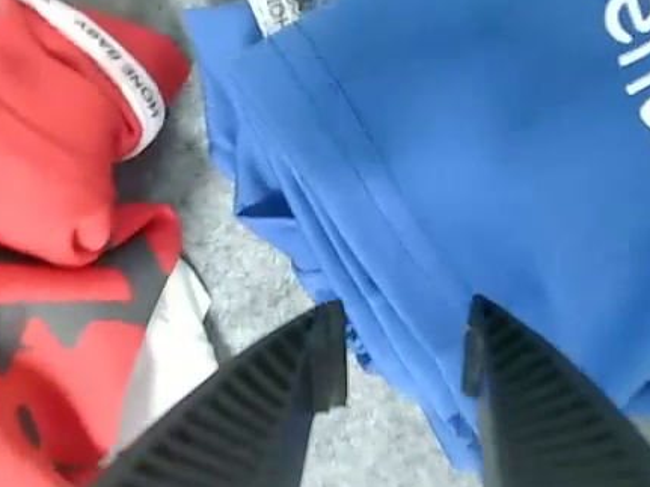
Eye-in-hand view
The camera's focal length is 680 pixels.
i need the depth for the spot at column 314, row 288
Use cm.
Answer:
Roughly 19 cm.
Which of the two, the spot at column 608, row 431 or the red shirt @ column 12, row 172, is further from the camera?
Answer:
The red shirt @ column 12, row 172 lies farther out.
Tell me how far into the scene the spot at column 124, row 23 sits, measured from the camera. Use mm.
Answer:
Close to 170 mm.
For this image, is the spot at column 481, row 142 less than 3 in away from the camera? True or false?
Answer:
False
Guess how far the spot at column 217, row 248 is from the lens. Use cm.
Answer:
That's 20 cm.
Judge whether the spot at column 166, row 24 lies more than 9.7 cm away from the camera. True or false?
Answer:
True
